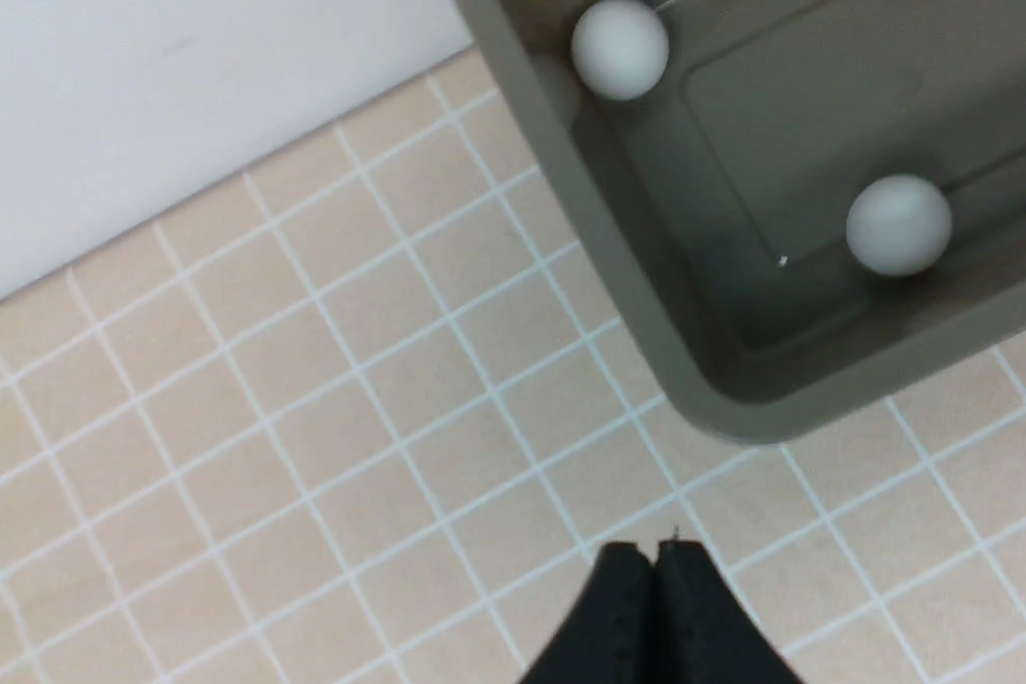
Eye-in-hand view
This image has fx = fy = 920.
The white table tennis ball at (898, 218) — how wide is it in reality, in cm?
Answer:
4.1
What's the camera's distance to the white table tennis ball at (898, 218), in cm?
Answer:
35.1
